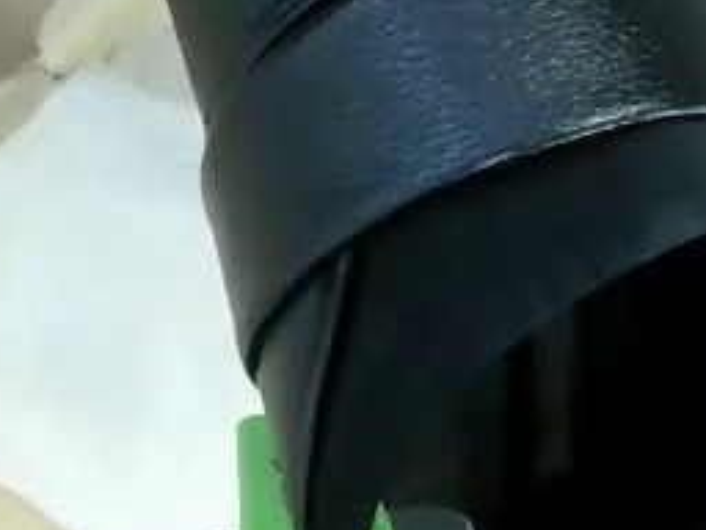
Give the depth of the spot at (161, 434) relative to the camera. It's about 35.0 cm away.
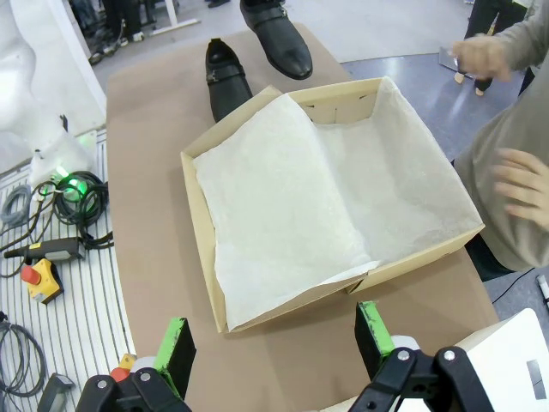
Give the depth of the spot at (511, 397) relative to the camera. It's about 24.5 cm away.
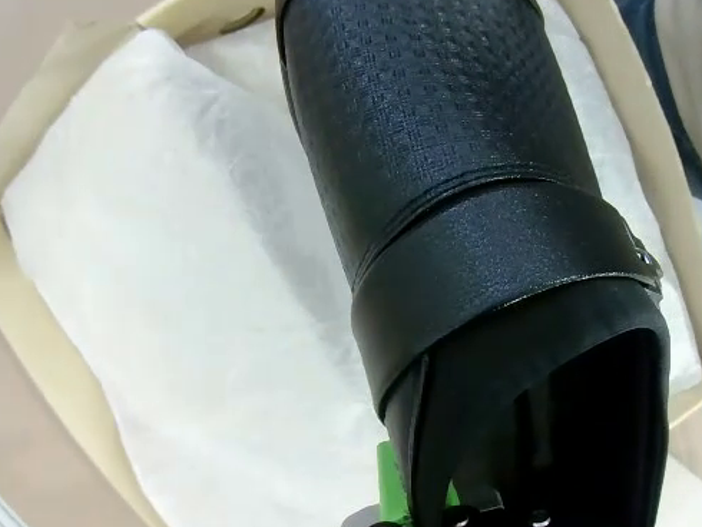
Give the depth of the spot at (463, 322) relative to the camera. It's about 8.9 cm away.
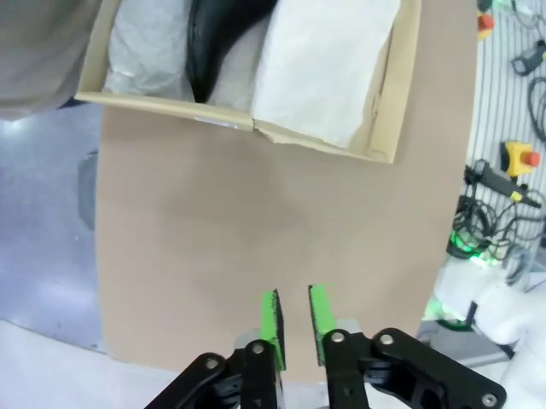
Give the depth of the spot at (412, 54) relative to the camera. It's about 38.0 cm away.
